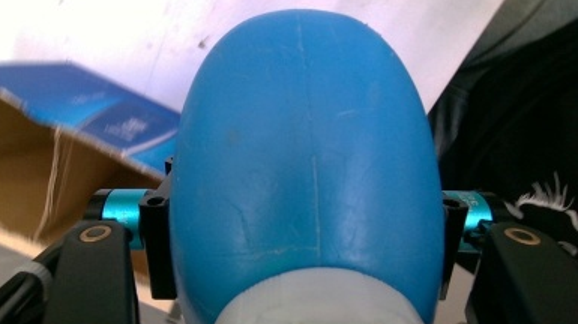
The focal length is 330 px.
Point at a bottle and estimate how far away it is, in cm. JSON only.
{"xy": [305, 159], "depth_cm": 6.9}
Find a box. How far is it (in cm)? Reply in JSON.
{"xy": [32, 144], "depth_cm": 35.4}
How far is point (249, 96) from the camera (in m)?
0.076
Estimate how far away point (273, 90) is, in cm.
7.5
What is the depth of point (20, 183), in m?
0.293
